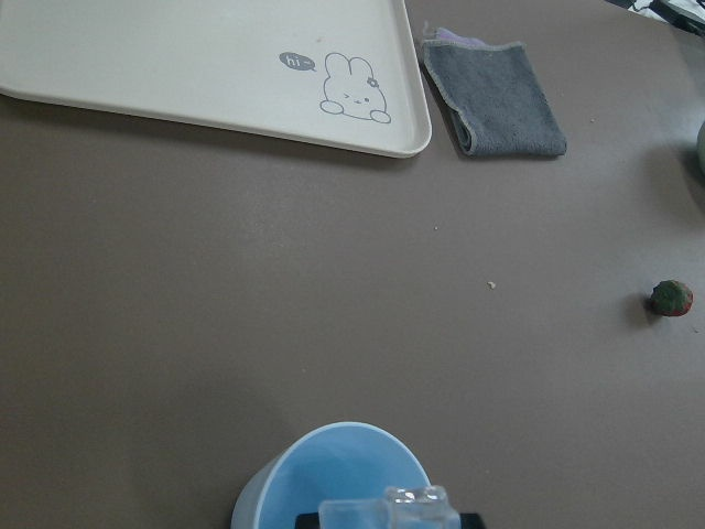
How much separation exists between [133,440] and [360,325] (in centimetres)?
14.2

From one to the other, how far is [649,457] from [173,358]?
1.131ft

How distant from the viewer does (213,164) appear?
32.4 centimetres

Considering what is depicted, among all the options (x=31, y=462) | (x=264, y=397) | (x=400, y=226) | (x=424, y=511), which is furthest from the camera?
(x=400, y=226)

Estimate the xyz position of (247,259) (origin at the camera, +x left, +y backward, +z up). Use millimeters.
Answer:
(64, -308, 5)

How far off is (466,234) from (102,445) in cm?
27.6

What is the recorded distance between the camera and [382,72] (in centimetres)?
42.1

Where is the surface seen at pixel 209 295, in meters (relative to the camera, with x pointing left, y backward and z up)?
(0.081, -0.290, -0.016)

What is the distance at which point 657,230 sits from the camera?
19.62 inches

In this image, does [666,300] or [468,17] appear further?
[468,17]

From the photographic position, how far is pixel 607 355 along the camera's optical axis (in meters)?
0.40

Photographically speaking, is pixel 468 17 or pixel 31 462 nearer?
pixel 31 462

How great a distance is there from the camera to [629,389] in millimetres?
398

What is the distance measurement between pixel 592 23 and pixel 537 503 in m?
0.55

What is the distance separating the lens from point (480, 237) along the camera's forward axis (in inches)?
15.57

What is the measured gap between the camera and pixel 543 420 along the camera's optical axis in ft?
1.15

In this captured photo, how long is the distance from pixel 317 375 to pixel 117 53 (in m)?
0.24

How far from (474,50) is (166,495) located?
43.3 centimetres

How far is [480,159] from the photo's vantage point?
43.2cm

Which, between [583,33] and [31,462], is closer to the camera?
[31,462]

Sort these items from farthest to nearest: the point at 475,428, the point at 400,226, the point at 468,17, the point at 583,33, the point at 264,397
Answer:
the point at 583,33 → the point at 468,17 → the point at 400,226 → the point at 475,428 → the point at 264,397

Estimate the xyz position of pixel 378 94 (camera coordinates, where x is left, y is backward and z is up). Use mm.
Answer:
(-20, -409, 138)

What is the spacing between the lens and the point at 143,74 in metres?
0.33
